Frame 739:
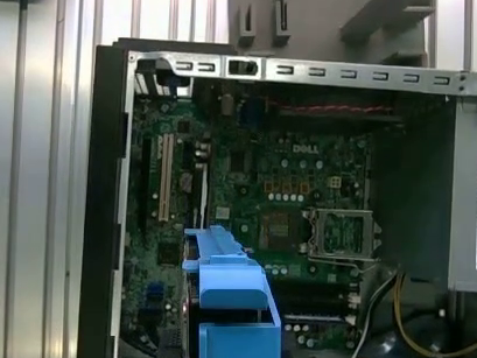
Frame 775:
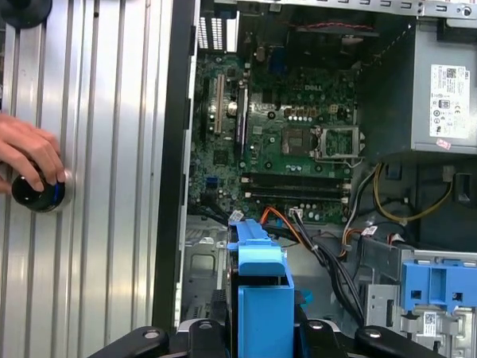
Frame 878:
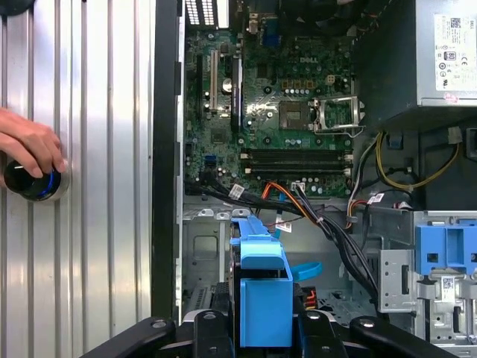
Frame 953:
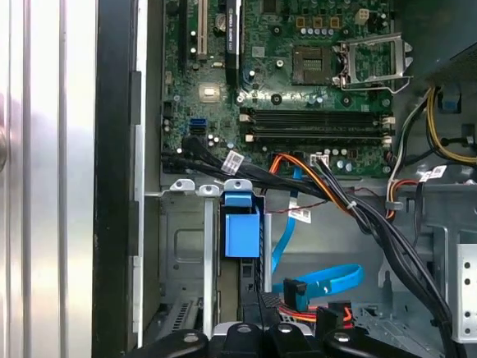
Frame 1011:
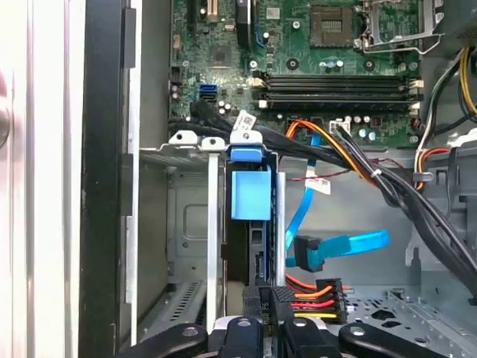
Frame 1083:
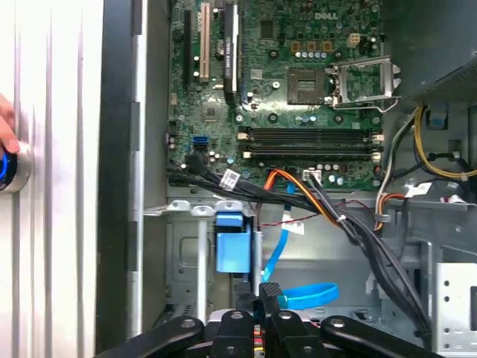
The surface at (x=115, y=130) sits 0.18m from the camera.
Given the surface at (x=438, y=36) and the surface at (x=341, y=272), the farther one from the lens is the surface at (x=341, y=272).
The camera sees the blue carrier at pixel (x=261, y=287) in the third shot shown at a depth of 0.11m.
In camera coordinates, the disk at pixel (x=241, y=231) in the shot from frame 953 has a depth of 0.20m.
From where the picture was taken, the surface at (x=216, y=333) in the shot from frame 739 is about 0.12m away.
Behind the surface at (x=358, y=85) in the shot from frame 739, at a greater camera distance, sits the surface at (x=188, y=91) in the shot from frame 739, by 0.13m.
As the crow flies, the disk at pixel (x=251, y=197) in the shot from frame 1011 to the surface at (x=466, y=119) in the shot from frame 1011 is 0.27m.
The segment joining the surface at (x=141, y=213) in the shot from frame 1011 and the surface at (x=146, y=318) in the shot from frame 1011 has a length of 0.08m.
